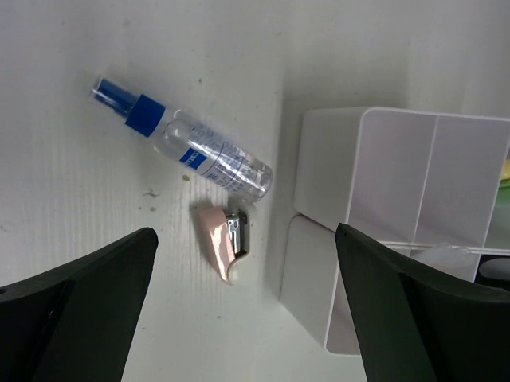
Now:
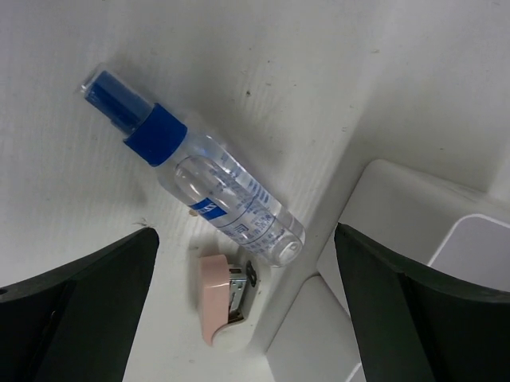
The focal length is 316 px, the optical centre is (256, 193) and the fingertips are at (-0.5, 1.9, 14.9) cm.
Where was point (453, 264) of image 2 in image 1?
[382, 157]
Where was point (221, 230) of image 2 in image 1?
[207, 176]
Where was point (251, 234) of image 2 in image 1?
[229, 171]
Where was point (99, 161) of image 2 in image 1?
[111, 152]
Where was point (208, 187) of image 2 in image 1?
[189, 141]
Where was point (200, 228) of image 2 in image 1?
[194, 190]
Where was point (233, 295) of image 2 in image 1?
[233, 234]
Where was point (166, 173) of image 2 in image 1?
[158, 139]
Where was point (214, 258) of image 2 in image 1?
[211, 208]
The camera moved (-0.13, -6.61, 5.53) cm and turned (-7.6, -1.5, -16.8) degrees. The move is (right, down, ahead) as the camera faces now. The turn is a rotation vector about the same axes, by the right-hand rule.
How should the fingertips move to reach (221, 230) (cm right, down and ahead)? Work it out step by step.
Match in image 1: (207, 176)
Lens distortion: small
Without the rotation = (207, 176) rotated by (7.6, 1.5, 16.8) degrees = (228, 122)
Disparity in y = 122 − 230 = -108 px
Pixels from centre = 122 − 193 = -71 px
Depth = (focal length × move down − pixels from centre × move ahead) / disparity = (316 × (-6.61) − (-71) × 5.53) / (-108) = (-2088.76 − (-392.63)) / (-108) = -1696.13 / (-108) = 15.7 cm
Right of the camera = (x − centre x) × depth / focal length = (221 − 256) × 15.7 / 316 = -1.7 cm
Down from the camera = (y − centre y) × depth / focal length = (230 − 193) × 15.7 / 316 = 1.8 cm
Offset = (right, down, depth) − fingertips = (-1.7, 1.8, 15.7) − (-0.5, 1.9, 14.9) = (-1.2, -0.1, 0.8) cm
Between the fingers? maybe
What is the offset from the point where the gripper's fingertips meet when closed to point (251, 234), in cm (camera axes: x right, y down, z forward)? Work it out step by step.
Match in image 1: (229, 171)
Lens distortion: small
Without the rotation = (229, 171) rotated by (7.6, 1.5, 16.8) degrees = (251, 123)
Disparity in y = 123 − 234 = -111 px
Pixels from centre = 123 − 193 = -70 px
Depth = (focal length × move down − pixels from centre × move ahead) / disparity = (316 × (-6.61) − (-70) × 5.53) / (-111) = (-2088.76 − (-387.1)) / (-111) = -1701.66 / (-111) = 15.3 cm
Right of the camera = (x − centre x) × depth / focal length = (251 − 256) × 15.3 / 316 = -0.2 cm
Down from the camera = (y − centre y) × depth / focal length = (234 − 193) × 15.3 / 316 = 2.0 cm
Offset = (right, down, depth) − fingertips = (-0.2, 2.0, 15.3) − (-0.5, 1.9, 14.9) = (0.3, 0.1, 0.4) cm
Between the fingers? yes
